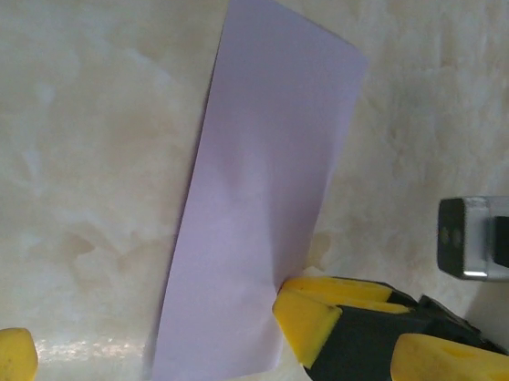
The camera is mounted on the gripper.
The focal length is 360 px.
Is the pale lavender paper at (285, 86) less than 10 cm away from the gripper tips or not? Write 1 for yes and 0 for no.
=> 0
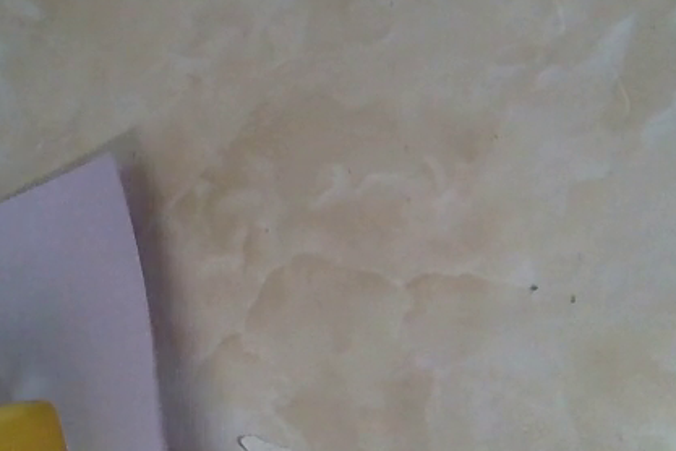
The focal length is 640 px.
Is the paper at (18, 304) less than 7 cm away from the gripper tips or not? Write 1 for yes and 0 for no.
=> 0
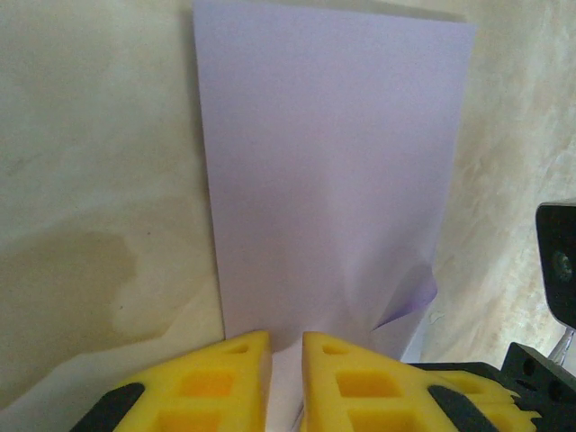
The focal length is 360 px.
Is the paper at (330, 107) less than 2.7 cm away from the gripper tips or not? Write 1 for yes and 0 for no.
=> 0
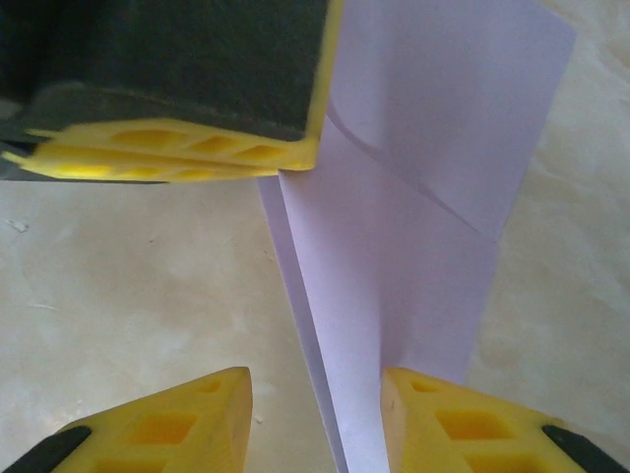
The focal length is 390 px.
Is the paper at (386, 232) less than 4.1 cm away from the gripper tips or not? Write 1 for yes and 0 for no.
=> 0
